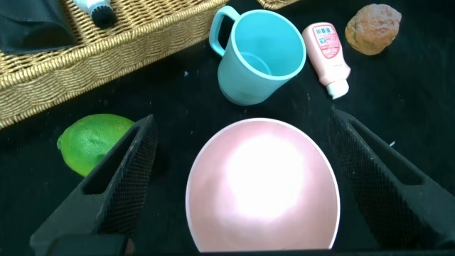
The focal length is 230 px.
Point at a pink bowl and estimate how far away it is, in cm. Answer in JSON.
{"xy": [263, 188], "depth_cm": 27.3}
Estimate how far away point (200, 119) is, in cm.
28.8
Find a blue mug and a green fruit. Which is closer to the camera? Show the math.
Blue mug: at (259, 57), depth ~ 29.8 cm
Green fruit: at (92, 142), depth ~ 19.6 cm
Comparison: 19.6 < 29.8
Closer: green fruit
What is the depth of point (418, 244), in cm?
6.6
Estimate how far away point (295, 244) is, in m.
0.236
